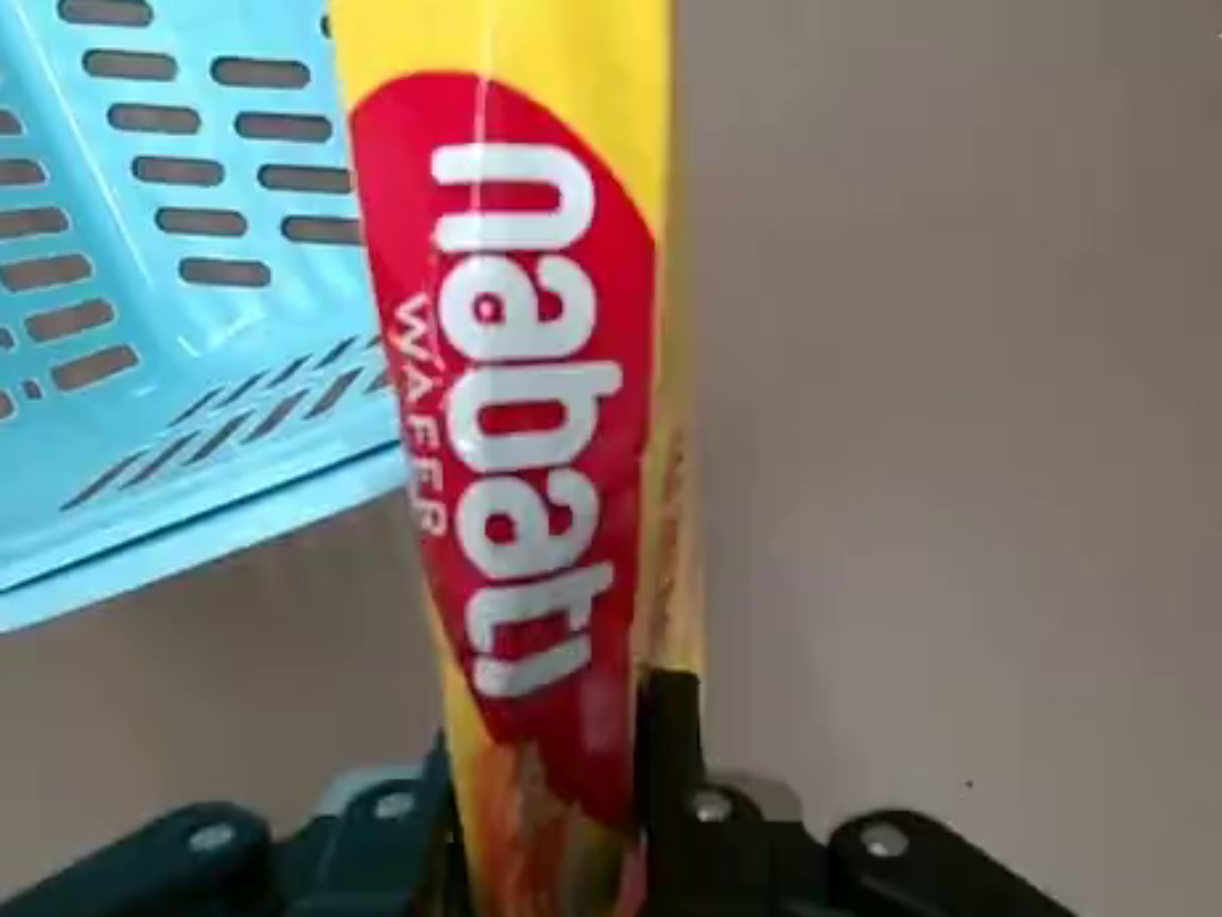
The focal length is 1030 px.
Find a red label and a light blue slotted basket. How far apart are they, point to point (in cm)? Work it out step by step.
Red label: pixel (512, 255), depth ≈ 8.4 cm
Light blue slotted basket: pixel (83, 356), depth ≈ 37.5 cm
Difference across the image ≈ 19.3 cm
Depth difference = 37.5 - 8.4 = 29.1 cm
Straight-line distance = √(difference across the image² + depth difference²) = √(19.3² + 29.1²) = 34.9 cm
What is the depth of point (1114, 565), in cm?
44.7
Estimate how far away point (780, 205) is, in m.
0.41
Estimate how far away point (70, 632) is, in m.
0.45
